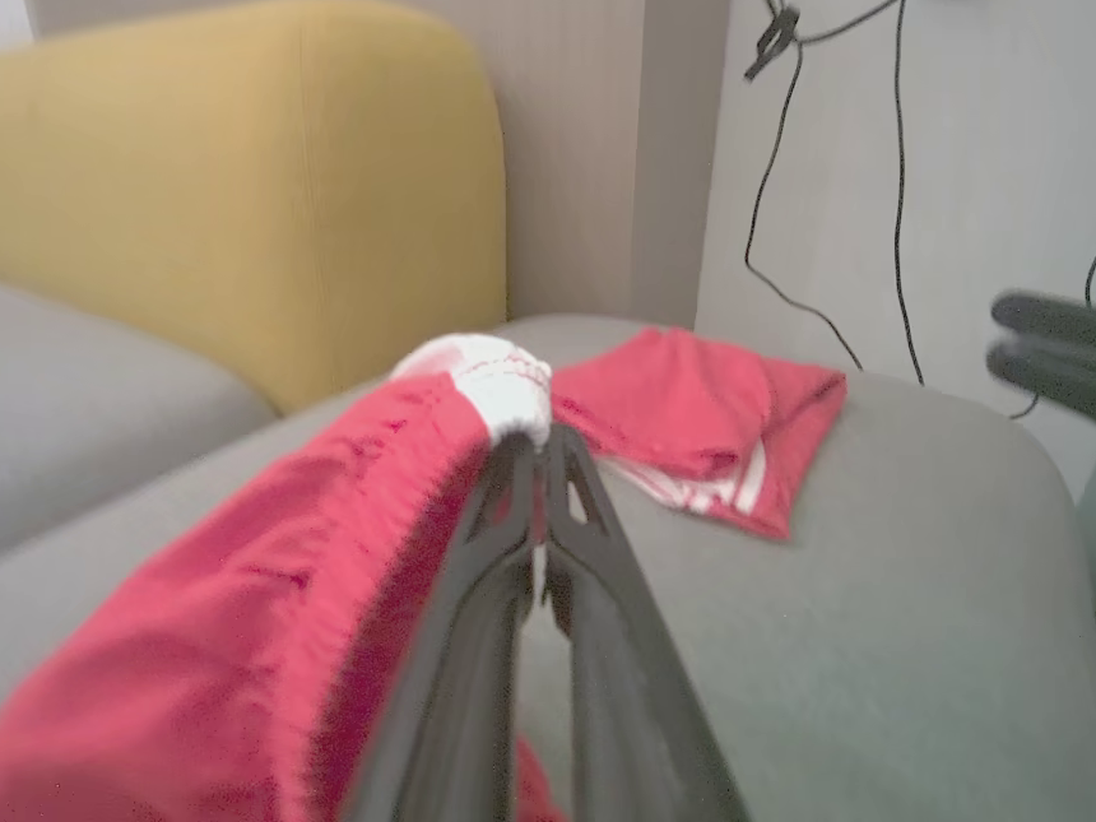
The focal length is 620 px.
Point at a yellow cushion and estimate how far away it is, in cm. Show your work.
Position in the image: (224, 176)
Edges: (195, 14), (260, 390)
Span in pixels = √((260 − 195)² + (390 − 14)²) = 382 px
Physical span ≈ 38.7 cm
Distance = focal length × physical span / span in pixels = 620 × 38.7 / 382 = 62.8 cm
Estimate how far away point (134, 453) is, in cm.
50.9
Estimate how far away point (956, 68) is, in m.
0.683
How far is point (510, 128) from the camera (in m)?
0.763
